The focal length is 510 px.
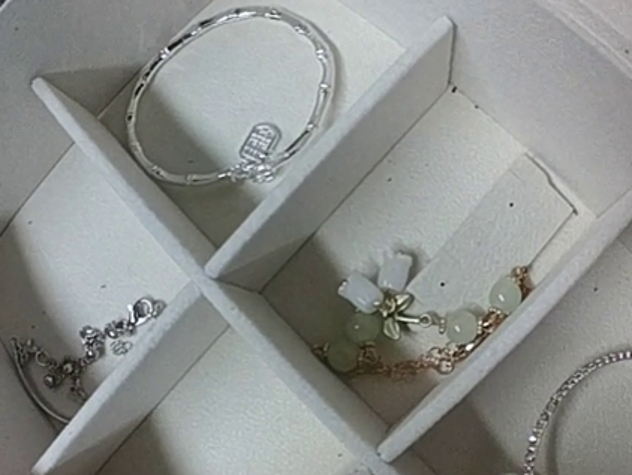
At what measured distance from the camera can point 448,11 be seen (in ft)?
0.347

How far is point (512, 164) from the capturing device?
0.127 m

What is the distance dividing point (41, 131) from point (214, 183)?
61mm

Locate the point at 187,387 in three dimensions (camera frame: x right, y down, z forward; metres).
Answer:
(-0.036, 0.042, 0.138)

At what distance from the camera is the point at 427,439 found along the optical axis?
4.78 inches

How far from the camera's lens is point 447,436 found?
12.1 centimetres

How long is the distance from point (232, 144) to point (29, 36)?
0.067 metres

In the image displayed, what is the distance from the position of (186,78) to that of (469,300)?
10.8 centimetres

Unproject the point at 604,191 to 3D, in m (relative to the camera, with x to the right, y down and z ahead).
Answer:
(0.069, -0.012, 0.110)

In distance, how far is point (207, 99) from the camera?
152mm

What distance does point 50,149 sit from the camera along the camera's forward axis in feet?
0.502

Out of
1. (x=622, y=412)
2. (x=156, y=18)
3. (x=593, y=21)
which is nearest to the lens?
(x=593, y=21)

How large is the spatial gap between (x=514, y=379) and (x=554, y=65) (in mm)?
76

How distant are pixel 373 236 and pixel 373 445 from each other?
0.186 feet

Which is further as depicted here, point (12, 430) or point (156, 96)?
point (156, 96)

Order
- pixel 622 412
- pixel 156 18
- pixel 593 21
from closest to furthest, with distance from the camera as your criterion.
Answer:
pixel 593 21
pixel 622 412
pixel 156 18

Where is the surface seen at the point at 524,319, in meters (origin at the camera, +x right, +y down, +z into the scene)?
(0.040, 0.016, 0.093)

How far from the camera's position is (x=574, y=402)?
116 mm

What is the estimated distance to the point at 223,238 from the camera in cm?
14.1

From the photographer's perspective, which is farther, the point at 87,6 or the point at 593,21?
the point at 87,6

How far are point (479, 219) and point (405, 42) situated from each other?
0.055m

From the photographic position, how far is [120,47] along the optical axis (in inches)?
5.71

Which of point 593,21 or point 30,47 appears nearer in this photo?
point 593,21
